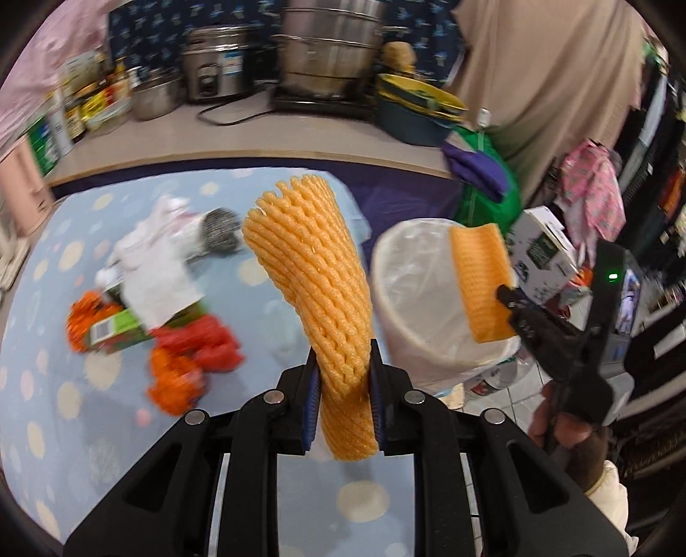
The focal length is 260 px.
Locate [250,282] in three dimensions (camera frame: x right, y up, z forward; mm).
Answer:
(-117, -6, 315)

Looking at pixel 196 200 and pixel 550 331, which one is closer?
pixel 550 331

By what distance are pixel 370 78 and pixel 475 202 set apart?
0.492 m

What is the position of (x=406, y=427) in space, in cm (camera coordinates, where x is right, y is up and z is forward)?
(1.8, -4.3, 6.5)

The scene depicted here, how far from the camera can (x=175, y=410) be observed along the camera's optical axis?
0.183 meters

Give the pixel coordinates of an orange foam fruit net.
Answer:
[313,283]

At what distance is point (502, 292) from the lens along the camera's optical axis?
0.244m

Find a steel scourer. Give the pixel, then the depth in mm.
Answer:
[221,234], 301 mm

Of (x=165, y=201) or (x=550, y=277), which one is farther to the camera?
(x=550, y=277)

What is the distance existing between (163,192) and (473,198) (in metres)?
0.813

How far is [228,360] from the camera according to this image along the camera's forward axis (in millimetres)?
233

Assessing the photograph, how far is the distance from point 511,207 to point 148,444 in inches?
40.64

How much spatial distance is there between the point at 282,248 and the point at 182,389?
0.176 m

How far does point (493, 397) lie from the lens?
3.294ft

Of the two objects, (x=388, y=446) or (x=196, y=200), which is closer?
(x=388, y=446)

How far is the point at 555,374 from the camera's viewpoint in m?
0.123

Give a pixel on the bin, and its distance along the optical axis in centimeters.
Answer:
(412, 309), 55.3 centimeters

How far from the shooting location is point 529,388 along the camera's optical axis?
1.062 meters

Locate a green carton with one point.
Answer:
[116,330]

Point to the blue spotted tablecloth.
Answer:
(52,386)

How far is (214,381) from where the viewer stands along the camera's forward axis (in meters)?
0.236

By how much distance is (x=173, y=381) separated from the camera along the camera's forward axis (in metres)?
0.180
